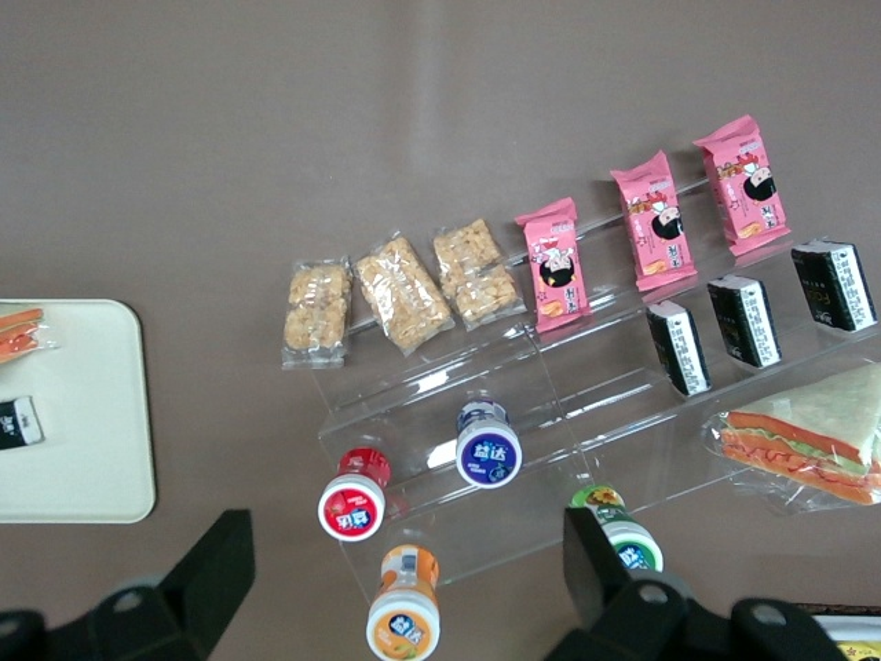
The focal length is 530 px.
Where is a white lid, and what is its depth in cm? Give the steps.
Pixel: (353, 481)
Opposite edges: (351, 474), (351, 540)
Span in the image = 540 − 474 = 66 px
True span ≈ 5.7 cm
Depth = focal length × true span ÷ span in the image = 530 × 5.7 ÷ 66 = 45.8 cm
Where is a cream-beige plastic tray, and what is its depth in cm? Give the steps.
Pixel: (87, 474)
Opposite edges: (77, 300), (77, 522)
Span in the image = 522 − 300 = 222 px
True span ≈ 26.9 cm
Depth = focal length × true span ÷ span in the image = 530 × 26.9 ÷ 222 = 64.2 cm
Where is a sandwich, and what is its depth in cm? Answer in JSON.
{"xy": [812, 434], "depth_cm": 37.4}
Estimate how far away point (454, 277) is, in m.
0.547
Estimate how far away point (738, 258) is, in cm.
52.0
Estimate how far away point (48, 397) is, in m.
0.608
